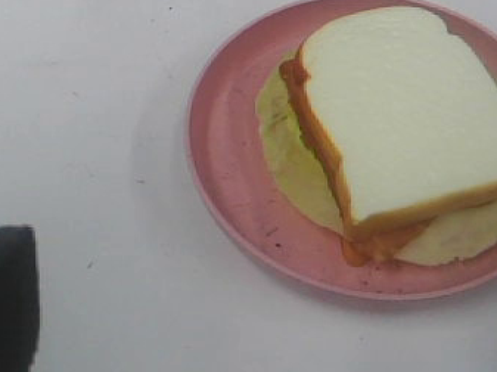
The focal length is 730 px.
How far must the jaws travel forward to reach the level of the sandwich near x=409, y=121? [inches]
9.8 in
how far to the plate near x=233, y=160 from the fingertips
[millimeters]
306 mm
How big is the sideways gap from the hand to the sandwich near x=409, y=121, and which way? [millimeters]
75 mm to the right
